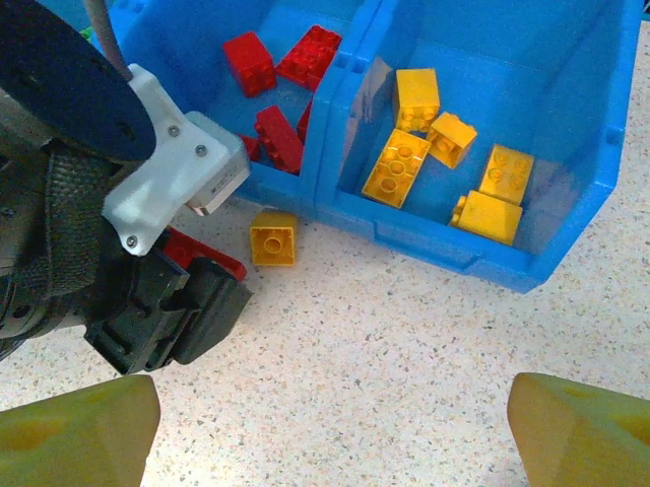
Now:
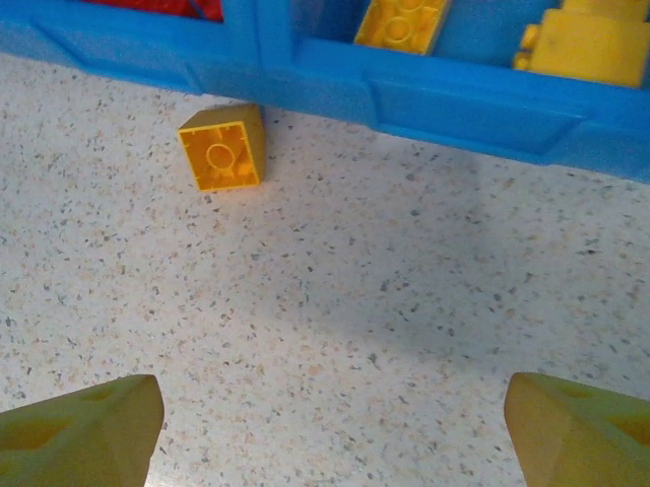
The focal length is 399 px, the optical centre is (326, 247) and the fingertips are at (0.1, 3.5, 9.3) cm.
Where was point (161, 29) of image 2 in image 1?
[260, 172]
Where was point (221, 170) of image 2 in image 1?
[271, 253]
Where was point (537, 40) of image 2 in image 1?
[464, 205]
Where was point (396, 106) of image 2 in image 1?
[385, 234]
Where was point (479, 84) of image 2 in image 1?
[430, 232]
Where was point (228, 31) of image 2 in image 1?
[299, 181]
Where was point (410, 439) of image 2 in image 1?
[377, 435]
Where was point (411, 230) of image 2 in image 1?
[387, 304]
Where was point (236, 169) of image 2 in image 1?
[280, 253]
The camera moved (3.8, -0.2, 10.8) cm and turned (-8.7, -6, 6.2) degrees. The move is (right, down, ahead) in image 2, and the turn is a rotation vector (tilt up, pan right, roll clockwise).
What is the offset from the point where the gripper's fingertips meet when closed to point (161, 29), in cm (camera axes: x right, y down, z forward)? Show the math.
Match in image 1: (260, 172)
Lens distortion: small
Corrected for the turn = (260, 172) rotated by (8.7, 6, -6.2) degrees = (289, 114)
Shift in x = 289 - 161 = 128 px
Pixels from centre = 289 - 326 = -37 px
Depth = (focal length × move right - pixels from centre × move ahead) / shift = (399 × 3.8 - (-37) × 10.8) / 128 = (1516.2 - (-399.6)) / 128 = 1915.8 / 128 = 15.0 cm
Right of the camera = (x - centre x) × depth / focal length = (161 - 326) × 15.0 / 399 = -6.2 cm
Down from the camera = (y - centre y) × depth / focal length = (29 - 247) × 15.0 / 399 = -8.2 cm
Offset = (right, down, depth) - fingertips = (-6.2, -8.2, 15.0) - (0.1, 3.5, 9.3) = (-6.3, -11.7, 5.7) cm
If I closed now, would that point be between the fingertips? no
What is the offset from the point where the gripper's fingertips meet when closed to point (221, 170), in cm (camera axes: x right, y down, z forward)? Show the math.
Match in image 1: (271, 253)
Lens distortion: small
Corrected for the turn = (271, 253) rotated by (8.7, 6, -6.2) degrees = (311, 196)
Shift in x = 311 - 221 = 90 px
Pixels from centre = 311 - 326 = -15 px
Depth = (focal length × move right - pixels from centre × move ahead) / shift = (399 × 3.8 - (-15) × 10.8) / 90 = (1516.2 - (-162)) / 90 = 1678.2 / 90 = 18.6 cm
Right of the camera = (x - centre x) × depth / focal length = (221 - 326) × 18.6 / 399 = -4.9 cm
Down from the camera = (y - centre y) × depth / focal length = (170 - 247) × 18.6 / 399 = -3.6 cm
Offset = (right, down, depth) - fingertips = (-4.9, -3.6, 18.6) - (0.1, 3.5, 9.3) = (-5.0, -7.1, 9.3) cm
If I closed now, would that point be between the fingertips? no
